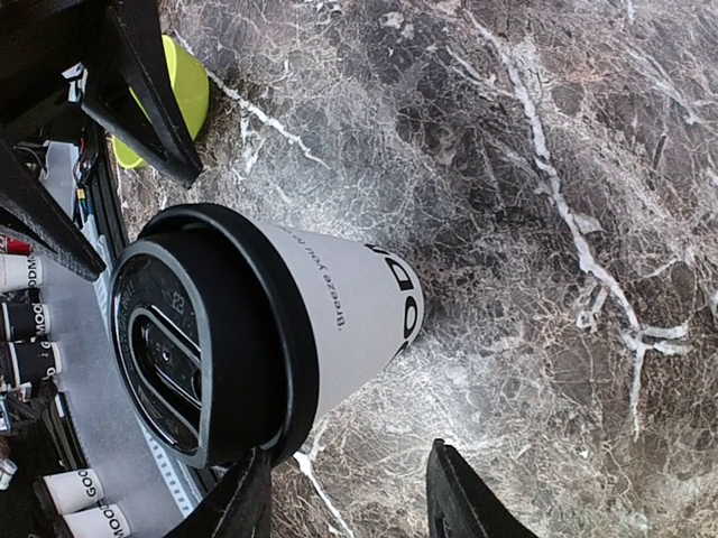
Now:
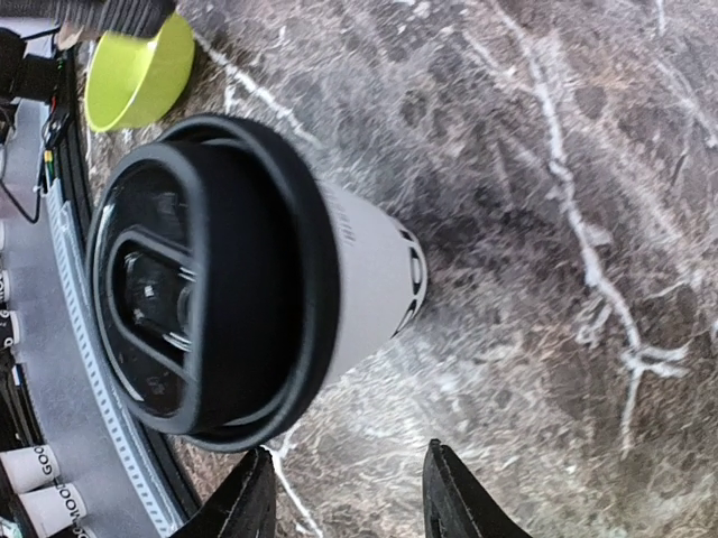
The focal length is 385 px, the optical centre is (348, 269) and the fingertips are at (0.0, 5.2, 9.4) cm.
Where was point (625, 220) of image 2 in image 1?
[612, 206]
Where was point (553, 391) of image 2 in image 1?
[559, 377]
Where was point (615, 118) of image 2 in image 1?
[593, 110]
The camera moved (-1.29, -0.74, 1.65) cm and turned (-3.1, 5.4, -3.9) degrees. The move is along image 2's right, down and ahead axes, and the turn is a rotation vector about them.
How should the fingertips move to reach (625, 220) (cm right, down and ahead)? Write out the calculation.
Match in image 1: (612, 206)
Lens distortion: too large to triangulate
Depth ≈ 13.2 cm
Right of the camera ≈ 11.6 cm
Down from the camera ≈ -2.1 cm
From the fingertips = (right, down, depth) − fingertips = (11.6, -2.1, 13.2) − (0.0, 5.2, 9.4) = (11.6, -7.3, 3.8) cm
Between the fingers? no
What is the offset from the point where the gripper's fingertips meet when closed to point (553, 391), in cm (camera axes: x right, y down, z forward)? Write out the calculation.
Match in image 1: (559, 377)
Lens distortion: large, but it mostly cancels out here
With the camera's turn undone = (559, 377) rotated by (3.1, -5.4, 3.9) degrees = (505, 363)
Parallax in x = 505 − 553 = -48 px
Pixels from centre = 505 − 348 = 157 px
Depth = (focal length × move right − pixels from centre × move ahead) ÷ parallax = (385 × (-1.29) − 157 × 1.65) ÷ (-48) = (-496.65 − 259.05) ÷ (-48) = -755.7 ÷ (-48) = 15.7 cm
Right of the camera ≈ 9.6 cm
Down from the camera ≈ 5.8 cm
From the fingertips = (right, down, depth) − fingertips = (9.6, 5.8, 15.7) − (0.0, 5.2, 9.4) = (9.6, 0.6, 6.3) cm
Between the fingers? no
